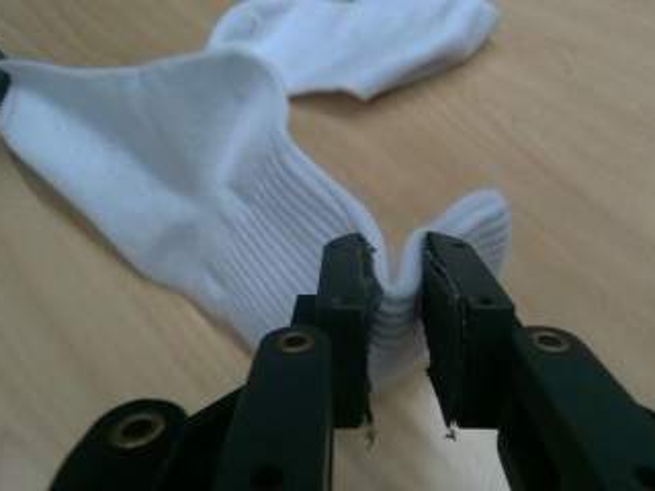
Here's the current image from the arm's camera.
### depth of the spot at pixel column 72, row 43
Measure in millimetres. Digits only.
280

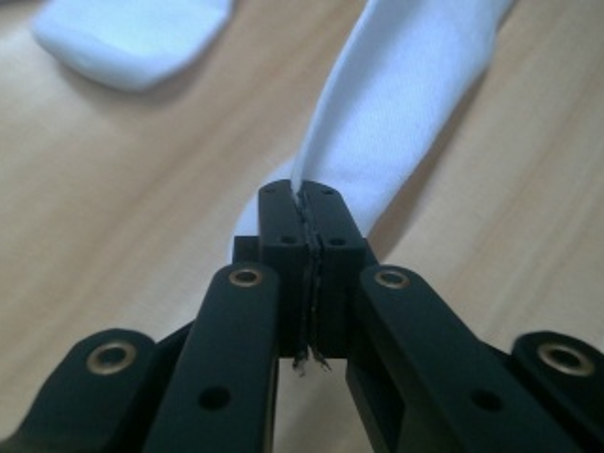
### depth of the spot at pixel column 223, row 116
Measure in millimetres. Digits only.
164

